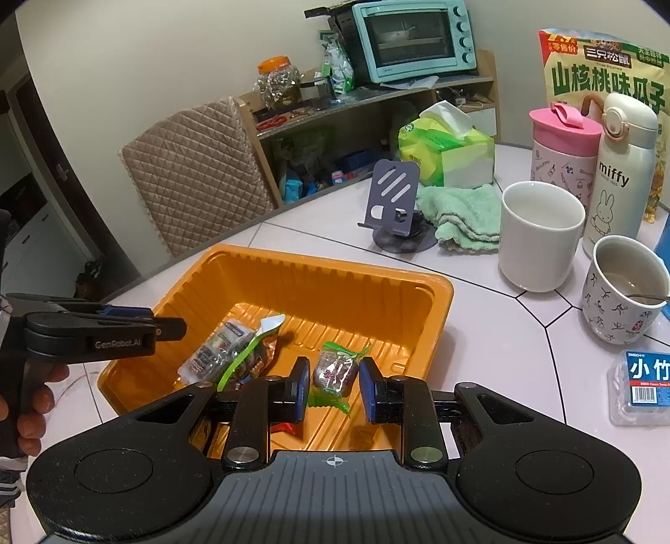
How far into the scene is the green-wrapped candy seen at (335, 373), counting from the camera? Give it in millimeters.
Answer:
Maybe 138 millimeters.
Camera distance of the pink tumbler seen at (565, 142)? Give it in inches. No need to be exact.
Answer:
It's 9 inches away.
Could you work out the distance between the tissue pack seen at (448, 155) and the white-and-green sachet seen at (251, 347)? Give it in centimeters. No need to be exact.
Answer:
That's roughly 34 centimeters.
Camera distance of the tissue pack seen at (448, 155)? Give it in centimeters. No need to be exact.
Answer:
It's about 38 centimeters away.
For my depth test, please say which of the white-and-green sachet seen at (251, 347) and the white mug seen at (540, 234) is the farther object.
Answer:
I think the white-and-green sachet.
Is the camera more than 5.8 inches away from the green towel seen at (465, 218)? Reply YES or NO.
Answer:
YES
